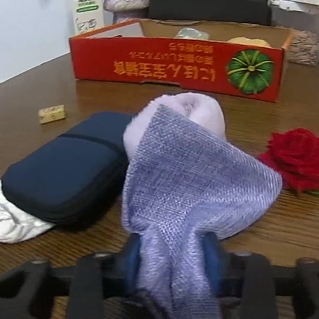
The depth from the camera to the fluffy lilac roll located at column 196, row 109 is 22 cm.
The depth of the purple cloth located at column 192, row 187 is 16 cm.
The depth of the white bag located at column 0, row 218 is 18 cm.
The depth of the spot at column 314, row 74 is 47 cm.
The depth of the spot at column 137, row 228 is 15 cm.
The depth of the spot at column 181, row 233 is 14 cm.
